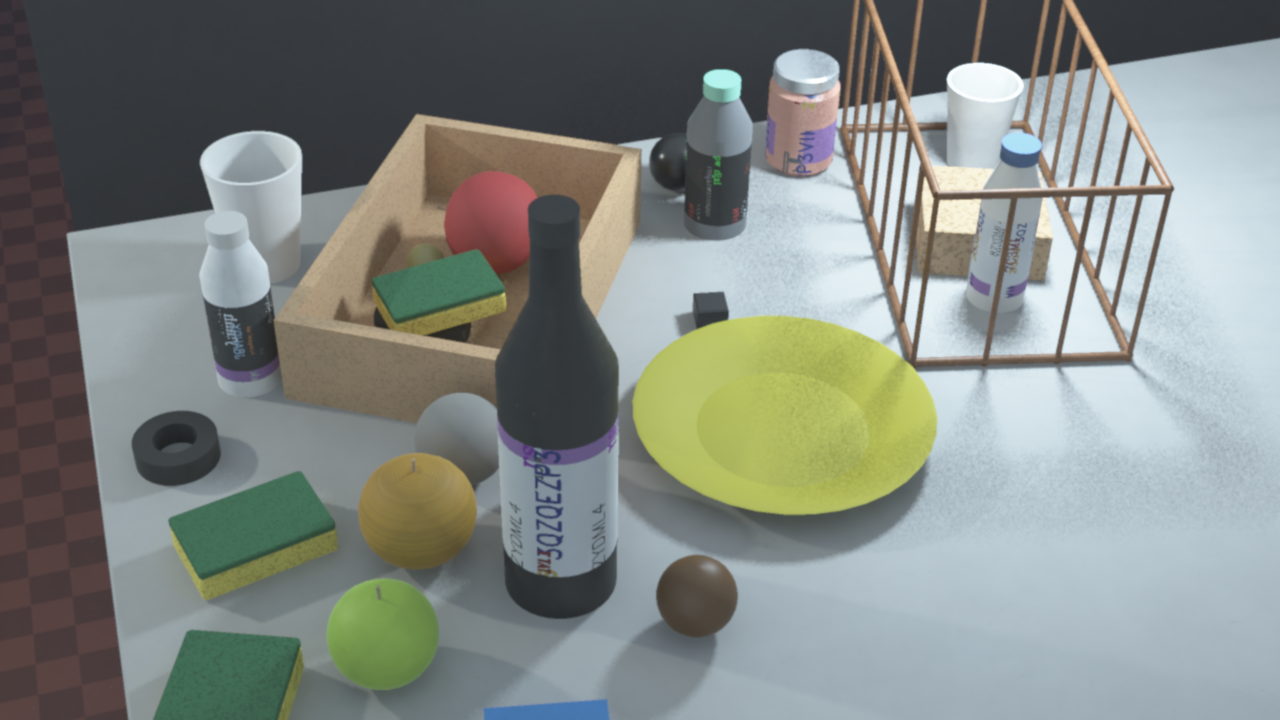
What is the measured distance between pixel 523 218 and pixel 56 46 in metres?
0.64

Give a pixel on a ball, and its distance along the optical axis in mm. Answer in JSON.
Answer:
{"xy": [461, 434], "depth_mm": 1221}

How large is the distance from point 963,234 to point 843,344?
0.522ft

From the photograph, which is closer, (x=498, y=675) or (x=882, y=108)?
(x=498, y=675)

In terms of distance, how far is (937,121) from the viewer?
65.49 inches

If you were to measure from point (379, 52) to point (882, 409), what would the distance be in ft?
2.67

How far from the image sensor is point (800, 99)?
1.53 meters

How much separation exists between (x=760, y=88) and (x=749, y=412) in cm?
82.8

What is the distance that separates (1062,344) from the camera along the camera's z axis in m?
1.37

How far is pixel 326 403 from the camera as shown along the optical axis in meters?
1.33

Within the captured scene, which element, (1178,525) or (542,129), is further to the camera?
(542,129)

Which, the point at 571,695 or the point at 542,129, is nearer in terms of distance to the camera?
the point at 571,695

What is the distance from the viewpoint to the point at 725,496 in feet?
4.04

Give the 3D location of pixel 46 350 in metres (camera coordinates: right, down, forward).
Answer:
(-0.944, -0.015, 2.806)

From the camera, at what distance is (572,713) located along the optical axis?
107.3 cm

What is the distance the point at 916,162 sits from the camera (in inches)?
63.28

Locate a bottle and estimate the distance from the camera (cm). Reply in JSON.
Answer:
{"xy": [239, 308], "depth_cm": 128.5}

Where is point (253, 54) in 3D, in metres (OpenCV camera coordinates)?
(-0.403, -0.319, 1.842)

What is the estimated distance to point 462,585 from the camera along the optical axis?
3.904 feet
